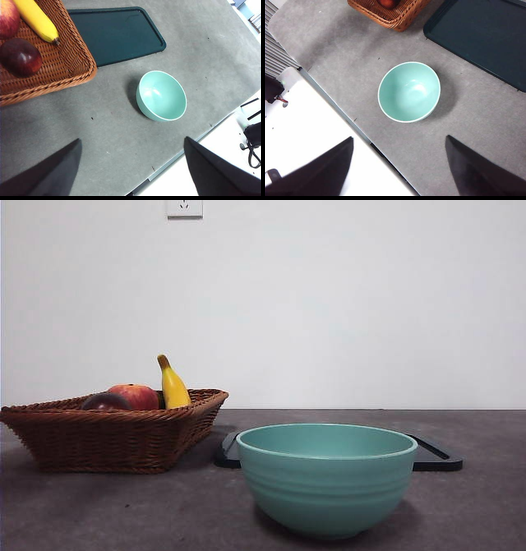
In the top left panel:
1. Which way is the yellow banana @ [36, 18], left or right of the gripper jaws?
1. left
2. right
1
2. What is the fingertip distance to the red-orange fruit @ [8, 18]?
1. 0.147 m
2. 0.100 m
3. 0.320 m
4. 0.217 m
3
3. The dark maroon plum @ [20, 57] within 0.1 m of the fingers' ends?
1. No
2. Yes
1
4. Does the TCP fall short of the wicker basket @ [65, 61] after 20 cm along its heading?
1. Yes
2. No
1
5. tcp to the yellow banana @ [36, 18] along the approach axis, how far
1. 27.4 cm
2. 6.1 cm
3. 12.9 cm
1
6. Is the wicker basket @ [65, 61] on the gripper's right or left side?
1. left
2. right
1
